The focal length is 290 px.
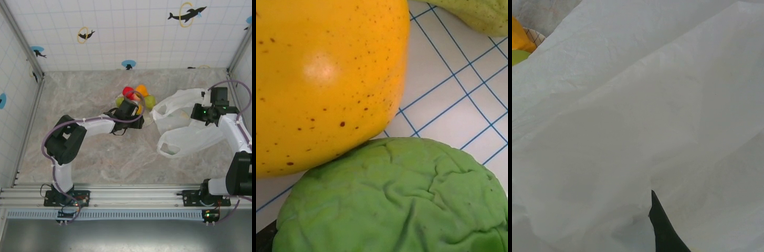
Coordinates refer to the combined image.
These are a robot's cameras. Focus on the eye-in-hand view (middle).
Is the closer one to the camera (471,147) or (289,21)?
(289,21)

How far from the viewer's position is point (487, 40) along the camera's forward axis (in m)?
0.155

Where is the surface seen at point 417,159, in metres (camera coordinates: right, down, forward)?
(0.010, 0.009, 0.081)

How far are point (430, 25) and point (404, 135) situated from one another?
6.0cm

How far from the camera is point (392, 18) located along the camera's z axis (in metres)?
0.069

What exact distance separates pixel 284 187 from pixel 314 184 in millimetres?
46

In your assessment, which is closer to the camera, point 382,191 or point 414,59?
point 382,191

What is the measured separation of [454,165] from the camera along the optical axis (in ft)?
0.267

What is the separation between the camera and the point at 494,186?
0.267 feet

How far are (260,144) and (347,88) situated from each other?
0.072ft

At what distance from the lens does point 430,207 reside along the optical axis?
0.070 m

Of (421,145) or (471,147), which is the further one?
(471,147)

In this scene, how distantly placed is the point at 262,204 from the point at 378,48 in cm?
8.3

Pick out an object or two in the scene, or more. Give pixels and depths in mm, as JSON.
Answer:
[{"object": "wrinkled green fruit", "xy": [392, 226], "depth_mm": 67}, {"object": "white blue-gridded plate", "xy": [473, 95], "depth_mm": 148}]

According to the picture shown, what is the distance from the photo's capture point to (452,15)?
0.154m

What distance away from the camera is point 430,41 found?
0.148m

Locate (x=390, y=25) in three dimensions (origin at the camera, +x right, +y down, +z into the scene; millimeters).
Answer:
(2, -24, 68)

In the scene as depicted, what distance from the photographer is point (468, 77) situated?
149 millimetres
